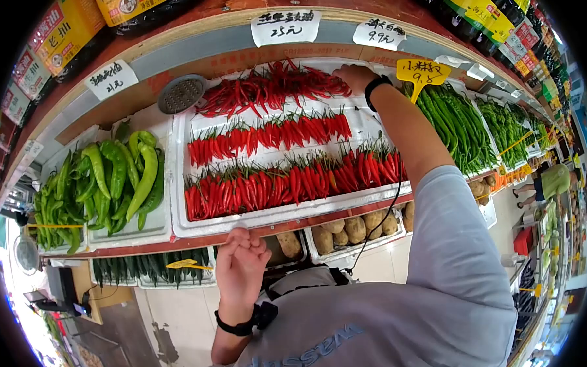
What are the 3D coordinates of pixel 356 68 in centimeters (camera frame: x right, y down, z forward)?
(16.4, -30.6, 45.0)

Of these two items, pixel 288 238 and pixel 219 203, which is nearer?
pixel 219 203

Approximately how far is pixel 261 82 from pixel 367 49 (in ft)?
1.154

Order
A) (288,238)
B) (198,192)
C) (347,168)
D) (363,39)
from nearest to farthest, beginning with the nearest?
(363,39) < (198,192) < (347,168) < (288,238)

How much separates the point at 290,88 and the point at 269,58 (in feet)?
0.380

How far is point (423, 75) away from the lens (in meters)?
0.283

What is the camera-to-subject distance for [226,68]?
488 millimetres

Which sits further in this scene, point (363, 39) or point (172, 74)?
point (172, 74)

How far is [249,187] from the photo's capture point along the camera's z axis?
0.398 metres

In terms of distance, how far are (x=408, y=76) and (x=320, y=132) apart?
9.83 inches

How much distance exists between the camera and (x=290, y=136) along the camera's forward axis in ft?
1.574

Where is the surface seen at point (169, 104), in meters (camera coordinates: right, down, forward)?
(-0.328, -0.214, 0.430)

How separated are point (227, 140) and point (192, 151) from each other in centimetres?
9.2

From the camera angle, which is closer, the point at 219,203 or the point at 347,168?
the point at 219,203

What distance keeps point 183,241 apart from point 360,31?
19.86 inches

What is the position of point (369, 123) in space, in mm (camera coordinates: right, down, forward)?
(213, -170, 524)

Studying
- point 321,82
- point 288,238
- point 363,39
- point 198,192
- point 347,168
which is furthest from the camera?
point 288,238

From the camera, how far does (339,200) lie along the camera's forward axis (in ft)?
1.317

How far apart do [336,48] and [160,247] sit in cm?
72.2

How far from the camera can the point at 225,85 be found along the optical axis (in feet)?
1.585

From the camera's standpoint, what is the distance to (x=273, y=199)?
1.344 feet

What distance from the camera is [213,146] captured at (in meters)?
0.453

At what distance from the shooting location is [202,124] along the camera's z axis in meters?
0.489
